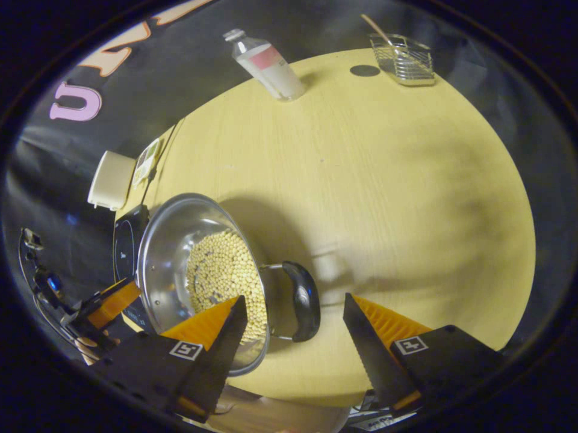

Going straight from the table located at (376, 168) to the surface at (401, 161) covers 0.034 m.
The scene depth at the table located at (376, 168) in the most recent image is 0.204 m.
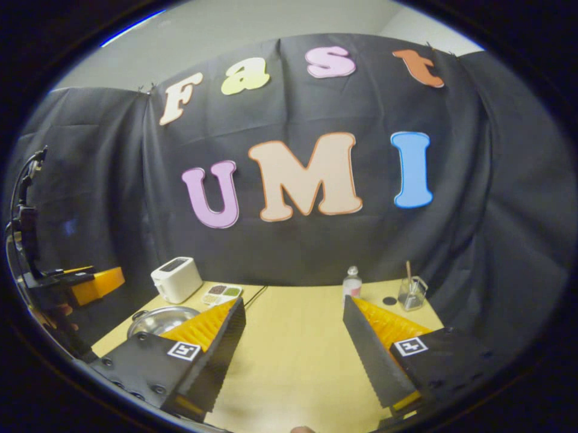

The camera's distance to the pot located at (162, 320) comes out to 0.449 m.
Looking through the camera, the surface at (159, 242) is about 0.869 m away.
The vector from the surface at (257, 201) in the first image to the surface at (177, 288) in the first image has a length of 0.233 m.
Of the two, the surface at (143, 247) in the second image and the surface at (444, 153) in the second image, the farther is the surface at (143, 247) in the second image.
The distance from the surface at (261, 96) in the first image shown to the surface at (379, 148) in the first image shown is 0.285 m.
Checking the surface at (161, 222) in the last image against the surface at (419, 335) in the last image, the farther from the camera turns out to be the surface at (161, 222) in the last image.
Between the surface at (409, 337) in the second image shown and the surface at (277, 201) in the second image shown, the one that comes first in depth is the surface at (409, 337) in the second image shown.
